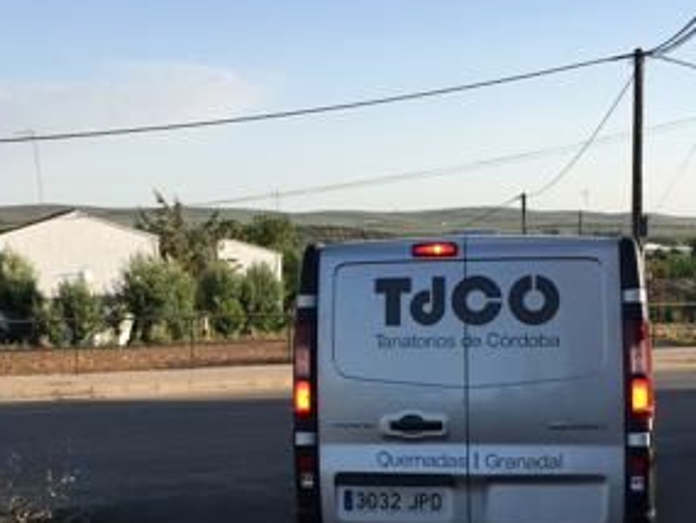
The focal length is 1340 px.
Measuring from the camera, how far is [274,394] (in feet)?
70.4

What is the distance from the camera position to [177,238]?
200 ft

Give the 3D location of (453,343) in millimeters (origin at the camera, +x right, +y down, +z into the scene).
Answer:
(543, 423, 7009)

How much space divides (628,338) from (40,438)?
10073 mm

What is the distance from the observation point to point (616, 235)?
711 cm

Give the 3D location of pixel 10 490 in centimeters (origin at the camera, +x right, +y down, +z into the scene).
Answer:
(-201, 136, 801)

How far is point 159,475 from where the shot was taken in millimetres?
12195

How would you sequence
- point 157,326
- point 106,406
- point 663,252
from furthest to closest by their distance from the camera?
point 663,252 → point 157,326 → point 106,406

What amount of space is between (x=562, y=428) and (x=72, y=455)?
7.87m

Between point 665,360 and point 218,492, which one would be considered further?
point 665,360

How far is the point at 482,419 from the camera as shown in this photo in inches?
274

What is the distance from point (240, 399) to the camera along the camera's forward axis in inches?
811

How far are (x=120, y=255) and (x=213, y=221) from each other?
6.55 meters

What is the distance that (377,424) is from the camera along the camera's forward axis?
23.2 feet

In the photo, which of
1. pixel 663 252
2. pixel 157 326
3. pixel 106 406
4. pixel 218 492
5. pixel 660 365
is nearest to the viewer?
pixel 218 492

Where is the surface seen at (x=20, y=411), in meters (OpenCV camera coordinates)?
(-4.66, 2.14, 19.06)

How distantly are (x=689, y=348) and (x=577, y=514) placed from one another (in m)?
26.5

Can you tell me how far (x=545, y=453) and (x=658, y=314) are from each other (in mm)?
37506

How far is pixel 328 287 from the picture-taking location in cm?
720

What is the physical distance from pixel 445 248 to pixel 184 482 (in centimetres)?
539

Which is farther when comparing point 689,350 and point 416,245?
point 689,350

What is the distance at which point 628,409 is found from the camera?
22.6 feet

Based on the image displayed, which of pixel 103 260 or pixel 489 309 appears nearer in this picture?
pixel 489 309
